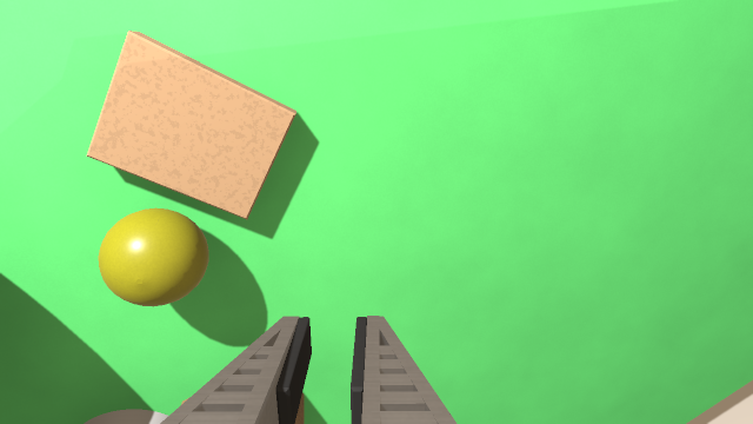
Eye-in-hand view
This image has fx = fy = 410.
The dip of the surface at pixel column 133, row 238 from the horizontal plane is 48 degrees.
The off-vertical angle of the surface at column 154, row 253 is 56 degrees.
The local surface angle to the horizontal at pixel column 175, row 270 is 37 degrees.
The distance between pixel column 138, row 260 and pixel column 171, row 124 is 53 mm.
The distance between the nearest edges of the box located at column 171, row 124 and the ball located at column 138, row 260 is 8 mm.
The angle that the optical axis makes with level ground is 67 degrees.
